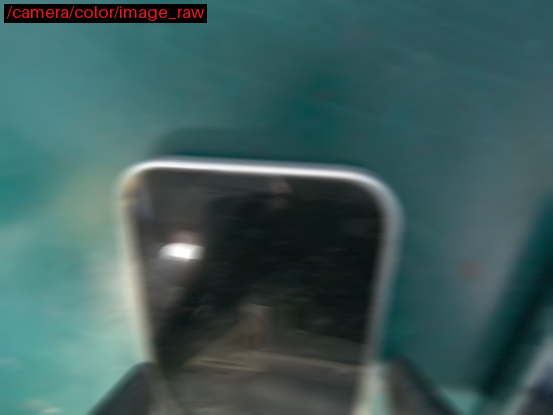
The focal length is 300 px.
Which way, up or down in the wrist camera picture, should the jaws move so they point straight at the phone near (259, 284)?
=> up
